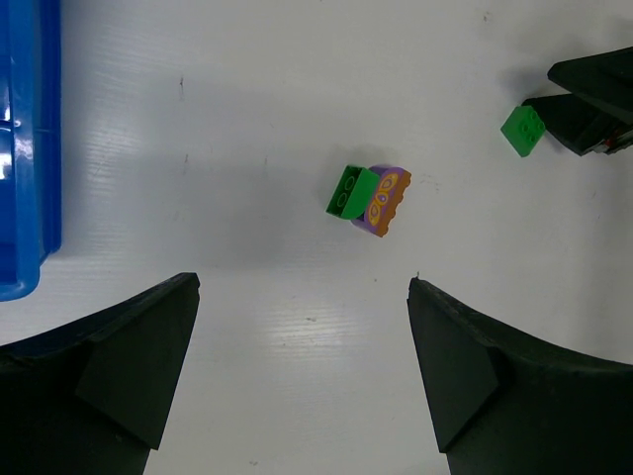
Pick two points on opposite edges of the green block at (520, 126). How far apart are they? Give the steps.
Real size ≈ 4.1 cm
Edge pixels: (510, 116), (536, 142)
Size in the image = √((536 − 510)² + (142 − 116)²) = 37 px
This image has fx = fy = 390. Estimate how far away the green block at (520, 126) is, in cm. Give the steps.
Depth = focal length × real size / size in the image = 390 × 4.1 / 37 = 43.2 cm
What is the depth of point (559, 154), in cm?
45.7
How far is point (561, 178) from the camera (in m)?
0.468
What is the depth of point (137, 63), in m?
0.276
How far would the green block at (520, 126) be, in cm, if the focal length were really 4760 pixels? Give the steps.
Depth = focal length × real size / size in the image = 4760 × 4.1 / 37 = 527.5 cm
